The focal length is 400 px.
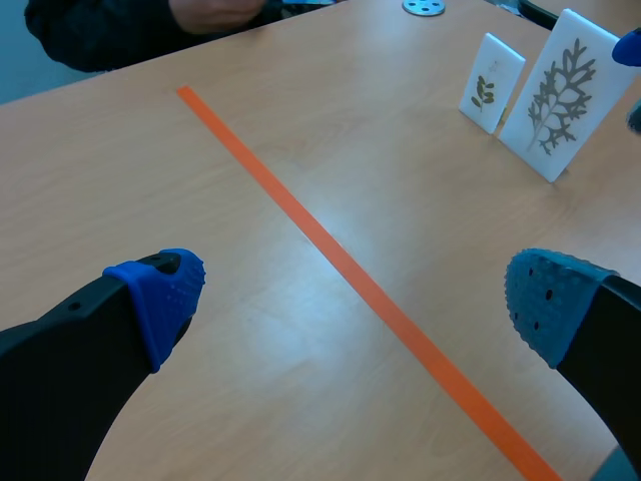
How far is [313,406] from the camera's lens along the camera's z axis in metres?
0.29

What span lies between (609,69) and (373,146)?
0.22 m

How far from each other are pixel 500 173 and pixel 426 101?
135 millimetres

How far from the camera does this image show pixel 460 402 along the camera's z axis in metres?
0.29

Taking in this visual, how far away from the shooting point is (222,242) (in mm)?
369

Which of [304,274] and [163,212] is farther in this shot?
[163,212]

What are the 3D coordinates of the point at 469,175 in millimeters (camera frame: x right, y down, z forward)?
(156, -78, 423)

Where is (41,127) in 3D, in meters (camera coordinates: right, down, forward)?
(-0.329, -0.140, 0.454)

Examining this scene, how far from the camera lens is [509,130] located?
447 mm

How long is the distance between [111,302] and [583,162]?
507 mm

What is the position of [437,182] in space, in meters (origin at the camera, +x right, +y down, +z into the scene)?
(0.119, -0.069, 0.415)

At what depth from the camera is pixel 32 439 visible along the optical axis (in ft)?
0.20

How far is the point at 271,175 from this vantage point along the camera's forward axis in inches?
16.41

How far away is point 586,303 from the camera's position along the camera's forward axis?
8.1 cm

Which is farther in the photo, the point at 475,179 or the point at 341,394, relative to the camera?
the point at 475,179

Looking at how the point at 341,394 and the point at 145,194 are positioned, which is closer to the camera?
the point at 341,394

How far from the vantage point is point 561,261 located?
0.289ft

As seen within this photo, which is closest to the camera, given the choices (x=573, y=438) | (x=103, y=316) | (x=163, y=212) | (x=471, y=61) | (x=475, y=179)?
(x=103, y=316)

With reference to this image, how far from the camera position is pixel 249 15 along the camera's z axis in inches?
22.67

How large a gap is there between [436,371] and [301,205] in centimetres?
19.7

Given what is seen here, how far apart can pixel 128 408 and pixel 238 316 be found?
0.10 metres

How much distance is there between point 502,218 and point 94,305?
1.272 feet

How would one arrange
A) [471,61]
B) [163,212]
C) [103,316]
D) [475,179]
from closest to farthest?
[103,316] < [163,212] < [475,179] < [471,61]
